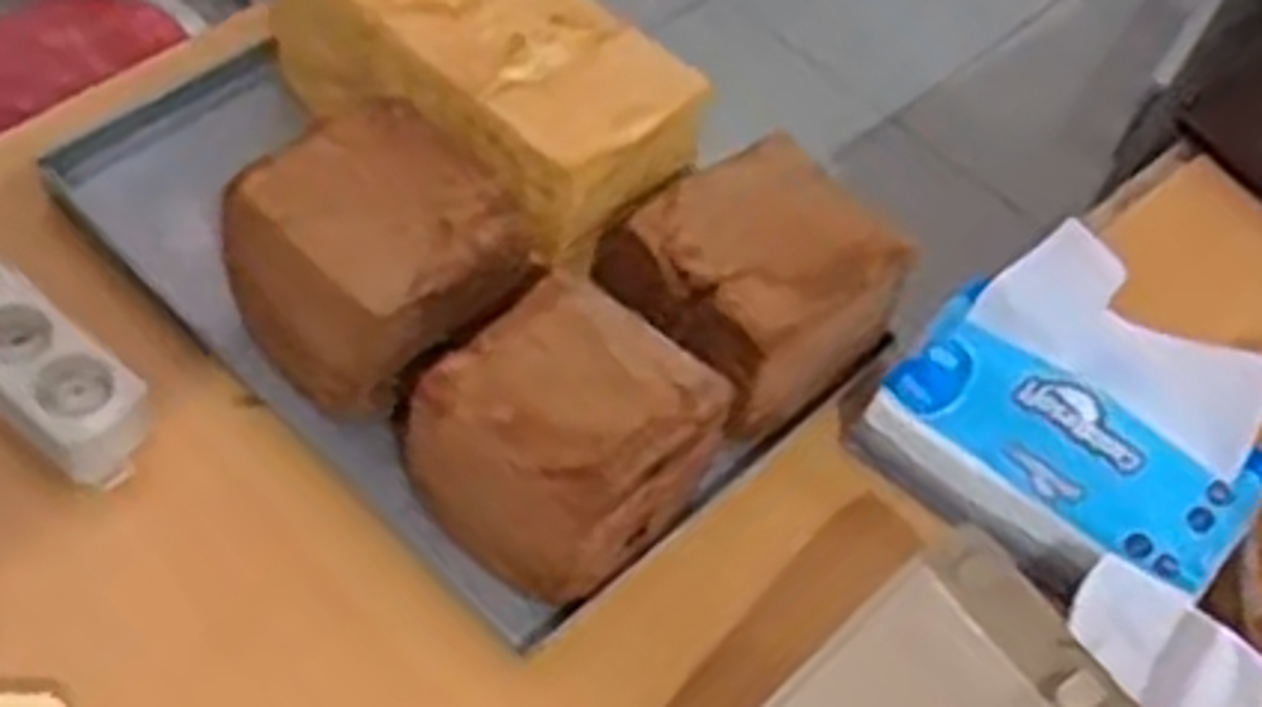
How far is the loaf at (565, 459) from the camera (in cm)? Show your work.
Edges: (451, 540), (661, 333)
Physical size ≈ 14.3 cm
Apparent size = √((661 − 451)² + (540 − 333)²) = 295 px
Focal length ≈ 1720 px
Distance from the camera = focal length × physical size / apparent size = 1720 × 14.3 / 295 = 83.4 cm
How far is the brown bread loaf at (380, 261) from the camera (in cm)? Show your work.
Edges: (261, 352), (471, 155)
Physical size ≈ 14.8 cm
Apparent size = √((471 − 261)² + (352 − 155)²) = 288 px
Distance from the camera = focal length × physical size / apparent size = 1720 × 14.8 / 288 = 88.4 cm
